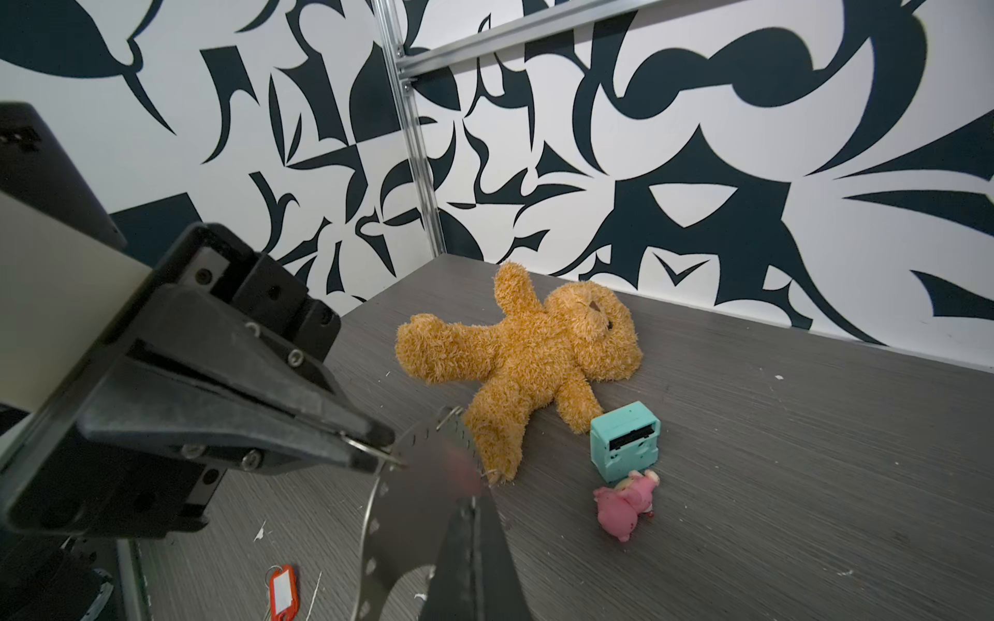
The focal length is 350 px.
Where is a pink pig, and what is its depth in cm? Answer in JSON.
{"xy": [626, 501], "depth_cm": 31.0}
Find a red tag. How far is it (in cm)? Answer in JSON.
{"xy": [284, 578], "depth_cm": 33.2}
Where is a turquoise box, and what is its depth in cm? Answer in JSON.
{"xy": [623, 430], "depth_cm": 33.3}
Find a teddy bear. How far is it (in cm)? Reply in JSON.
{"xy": [567, 341], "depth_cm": 43.7}
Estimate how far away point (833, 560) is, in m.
0.28
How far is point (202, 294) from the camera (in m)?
0.11
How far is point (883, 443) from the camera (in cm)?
34.2
